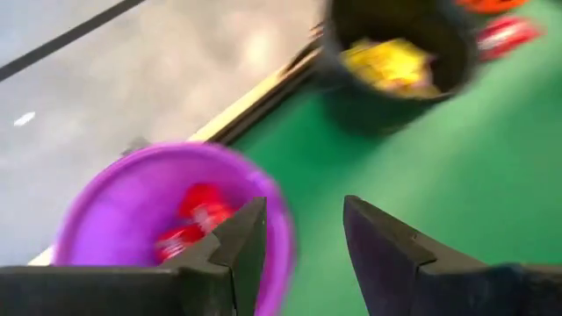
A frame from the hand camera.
Question: Could the gripper sweep through the whole right half of the photo and hit the part of the round purple plastic bucket located at <124, 210>?
a) no b) yes
Answer: a)

Question: Turning the camera which way, left or right, would fail to move the round purple plastic bucket located at <124, 210> toward the centre of the frame?
a) right b) left
Answer: a)

Question: Which side should I shove the black bucket located at <432, 23> from, left or right, so it slides out of the frame across the closer side edge?
a) left b) right
Answer: a)

Question: Hit the black bucket located at <432, 23> sideways toward the nearest side edge of the frame. Which way is that, right or left?
a) right b) left
Answer: a)

